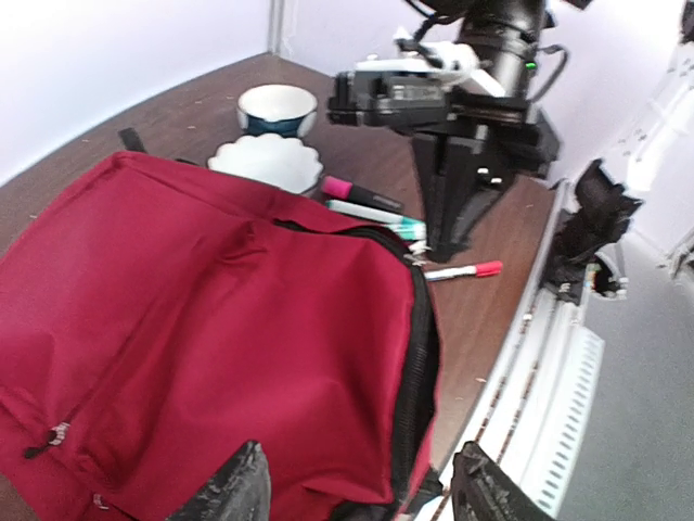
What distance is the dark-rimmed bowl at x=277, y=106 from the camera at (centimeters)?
49.4cm

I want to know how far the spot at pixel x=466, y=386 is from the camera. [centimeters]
33.6cm

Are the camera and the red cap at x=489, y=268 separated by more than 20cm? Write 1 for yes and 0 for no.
1

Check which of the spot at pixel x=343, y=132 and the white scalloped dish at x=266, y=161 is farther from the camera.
the spot at pixel x=343, y=132

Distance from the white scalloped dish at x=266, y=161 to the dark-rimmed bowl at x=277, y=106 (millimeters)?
115mm

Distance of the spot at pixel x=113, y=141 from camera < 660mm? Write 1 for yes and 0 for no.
1

